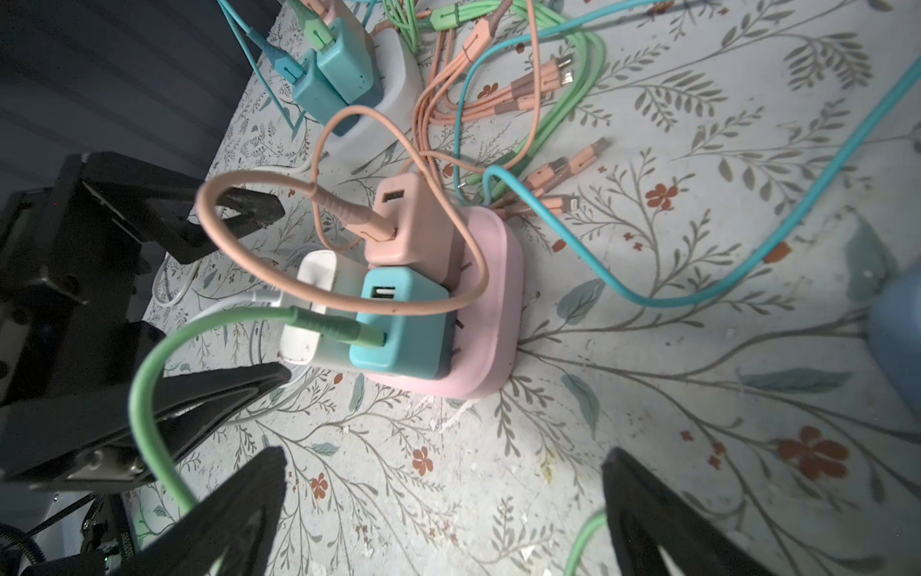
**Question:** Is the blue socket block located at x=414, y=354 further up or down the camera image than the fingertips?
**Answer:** up

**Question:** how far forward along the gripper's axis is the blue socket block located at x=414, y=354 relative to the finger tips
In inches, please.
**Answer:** 1.7

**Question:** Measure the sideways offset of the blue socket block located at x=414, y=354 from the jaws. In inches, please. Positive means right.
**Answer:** -0.4

